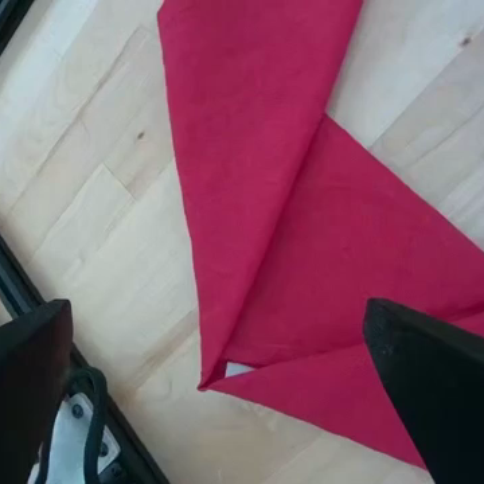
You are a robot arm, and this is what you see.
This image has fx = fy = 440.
For the fingertips to be even with the red cloth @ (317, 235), the arm must advance 0.136 m.
Relative to the gripper, the red cloth is on the right.
